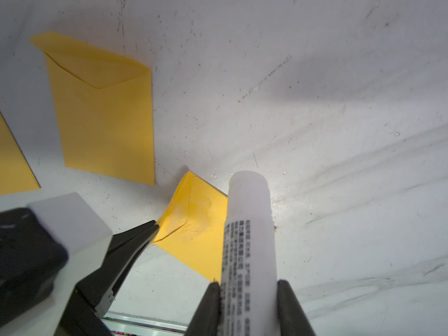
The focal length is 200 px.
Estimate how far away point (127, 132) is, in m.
0.209
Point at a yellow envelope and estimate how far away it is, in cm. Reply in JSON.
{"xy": [100, 82], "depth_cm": 19.5}
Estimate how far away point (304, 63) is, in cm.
16.4
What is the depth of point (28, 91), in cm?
21.2
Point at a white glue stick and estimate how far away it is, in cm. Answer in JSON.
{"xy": [249, 326], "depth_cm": 6.8}
